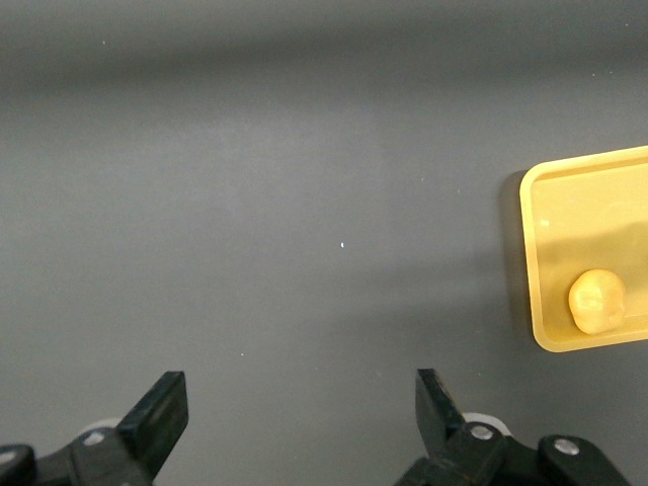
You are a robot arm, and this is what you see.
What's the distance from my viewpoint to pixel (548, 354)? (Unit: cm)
The distance between the camera and pixel (548, 354) comes out to 57.2 centimeters.
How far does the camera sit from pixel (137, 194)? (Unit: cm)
The camera is separated from pixel (137, 194) by 54.7 centimeters.
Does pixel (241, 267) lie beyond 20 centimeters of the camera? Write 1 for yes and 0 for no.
1
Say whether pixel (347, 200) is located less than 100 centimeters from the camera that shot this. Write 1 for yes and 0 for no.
1
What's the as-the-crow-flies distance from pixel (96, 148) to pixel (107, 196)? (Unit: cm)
The real-world distance between pixel (96, 148) and pixel (107, 196) is approximately 6.8 centimeters.
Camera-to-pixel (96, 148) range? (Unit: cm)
Looking through the camera, pixel (96, 148) is about 53.9 centimeters away.
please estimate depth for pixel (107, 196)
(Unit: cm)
Pixel (107, 196) lies at roughly 54.8 centimeters from the camera.
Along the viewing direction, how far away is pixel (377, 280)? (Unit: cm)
Relative to the camera, pixel (377, 280) sits at a depth of 56.0 centimeters.
